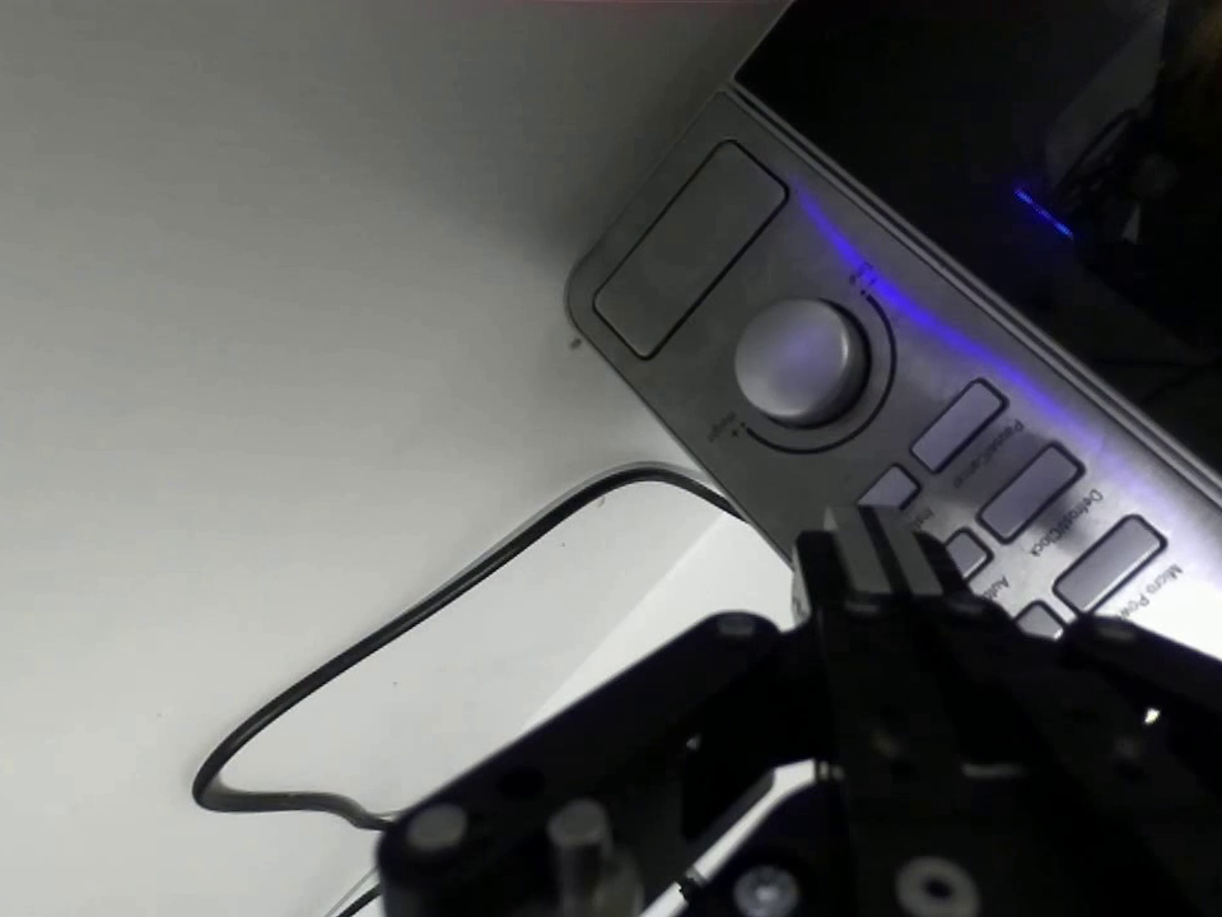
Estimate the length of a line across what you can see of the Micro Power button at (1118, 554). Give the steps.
Physical size ≈ 2.3 cm
Opposite edges: (1066, 601), (1150, 526)
Size in the image = √((1150 − 1066)² + (601 − 526)²) = 113 px
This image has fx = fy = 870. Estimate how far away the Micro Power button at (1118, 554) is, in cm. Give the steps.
Distance from the camera = focal length × physical size / size in the image = 870 × 2.3 / 113 = 17.7 cm
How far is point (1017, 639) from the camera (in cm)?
11.9
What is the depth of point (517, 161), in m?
0.225
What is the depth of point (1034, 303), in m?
0.197
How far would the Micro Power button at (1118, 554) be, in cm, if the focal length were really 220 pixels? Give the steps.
Distance from the camera = focal length × physical size / size in the image = 220 × 2.3 / 113 = 4.5 cm
